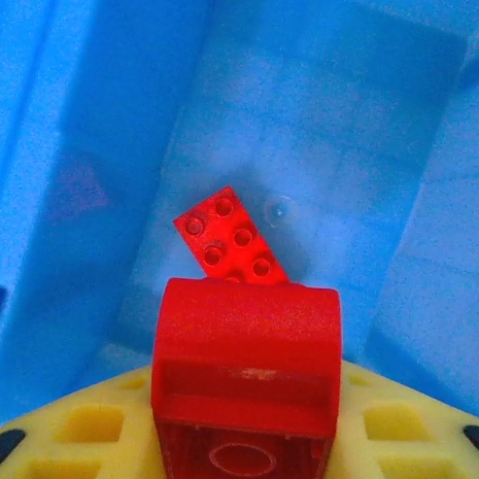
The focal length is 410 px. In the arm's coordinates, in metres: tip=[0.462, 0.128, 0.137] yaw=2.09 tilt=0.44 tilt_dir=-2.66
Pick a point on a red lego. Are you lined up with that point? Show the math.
Red lego: at (223, 237)
Going straight down, the gripper lands at: (241, 385)
Gap right in the picture ≈ -0.006 m
Gap up in the picture ≈ 0.032 m
Picture right, in the arm's axes = (cos(yaw), sin(yaw)) = (cos(2.09), sin(2.09)) = (-0.496, 0.868)
Picture up, in the arm's axes = (-sin(yaw), cos(yaw)) = (-0.868, -0.496)
Move = gap right * picture right + gap up * picture up = -0.006 * (-0.496, 0.868) + 0.032 * (-0.868, -0.496) = (-0.025, -0.021) m
Goal = tip + move = (0.462, 0.128) + (-0.025, -0.021) = (0.437, 0.107) m
Distance to move = sqrt((-0.025)^2 + (-0.021)^2) = 0.033 m
Lined up (within 0.02 m)? 0.033 >= 0.02, so no
